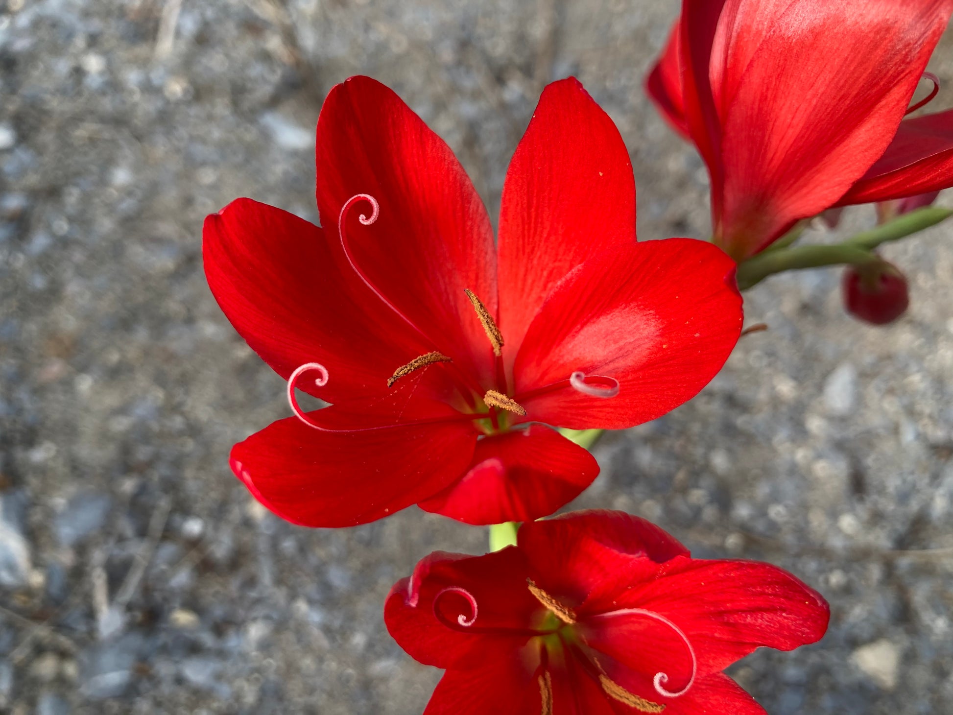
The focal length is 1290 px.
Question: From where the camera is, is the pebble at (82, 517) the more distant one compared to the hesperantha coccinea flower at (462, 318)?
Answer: Yep.

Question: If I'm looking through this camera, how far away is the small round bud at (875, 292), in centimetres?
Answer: Approx. 16 centimetres.

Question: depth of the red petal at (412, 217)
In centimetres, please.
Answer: Approx. 14 centimetres.

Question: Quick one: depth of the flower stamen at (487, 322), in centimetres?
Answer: Approx. 14 centimetres.

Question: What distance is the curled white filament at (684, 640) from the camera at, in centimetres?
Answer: Approx. 13 centimetres.

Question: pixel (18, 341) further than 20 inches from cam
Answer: Nope.

